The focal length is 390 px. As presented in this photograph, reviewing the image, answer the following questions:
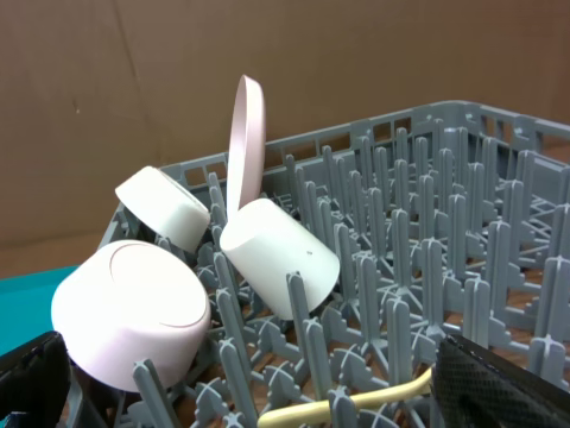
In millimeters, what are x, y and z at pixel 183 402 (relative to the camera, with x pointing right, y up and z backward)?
(-79, -146, -292)

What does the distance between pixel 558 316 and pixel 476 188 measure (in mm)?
213

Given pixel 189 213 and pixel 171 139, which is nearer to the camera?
pixel 189 213

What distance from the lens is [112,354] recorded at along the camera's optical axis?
232 mm

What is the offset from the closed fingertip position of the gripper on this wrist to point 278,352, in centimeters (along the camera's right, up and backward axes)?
(0.3, -8.2, -22.9)

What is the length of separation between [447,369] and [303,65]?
51.5cm

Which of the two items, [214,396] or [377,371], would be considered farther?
[377,371]

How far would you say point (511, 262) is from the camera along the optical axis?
1.224 ft

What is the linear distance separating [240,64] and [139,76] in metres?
0.14

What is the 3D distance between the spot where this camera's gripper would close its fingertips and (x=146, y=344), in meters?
0.17

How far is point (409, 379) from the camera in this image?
25.5cm

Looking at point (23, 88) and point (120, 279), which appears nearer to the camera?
point (120, 279)

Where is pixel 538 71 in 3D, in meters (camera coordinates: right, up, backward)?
(0.361, 0.203, -0.581)

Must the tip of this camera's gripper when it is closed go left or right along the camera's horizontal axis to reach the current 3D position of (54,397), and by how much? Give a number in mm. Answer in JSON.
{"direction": "left", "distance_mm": 45}

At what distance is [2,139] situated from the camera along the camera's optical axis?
1.816 ft

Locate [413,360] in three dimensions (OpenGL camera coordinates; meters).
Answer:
(0.090, -0.104, -0.281)

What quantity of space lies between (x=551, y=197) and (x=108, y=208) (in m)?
0.61

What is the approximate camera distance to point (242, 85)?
0.45 meters

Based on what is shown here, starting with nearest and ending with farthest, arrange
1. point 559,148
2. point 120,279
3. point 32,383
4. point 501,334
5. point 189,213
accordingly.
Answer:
point 32,383, point 120,279, point 501,334, point 189,213, point 559,148

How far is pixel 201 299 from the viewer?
11.54 inches

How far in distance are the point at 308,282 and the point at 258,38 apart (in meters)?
0.37

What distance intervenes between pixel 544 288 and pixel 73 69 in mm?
588

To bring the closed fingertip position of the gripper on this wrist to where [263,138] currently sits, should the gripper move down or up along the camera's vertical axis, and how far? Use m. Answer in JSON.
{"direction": "up", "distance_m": 0.109}

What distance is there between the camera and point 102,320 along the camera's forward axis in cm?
23.3

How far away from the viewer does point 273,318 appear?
0.34 m

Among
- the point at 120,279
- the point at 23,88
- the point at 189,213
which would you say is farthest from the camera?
the point at 23,88

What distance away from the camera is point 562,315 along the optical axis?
25.5 centimetres
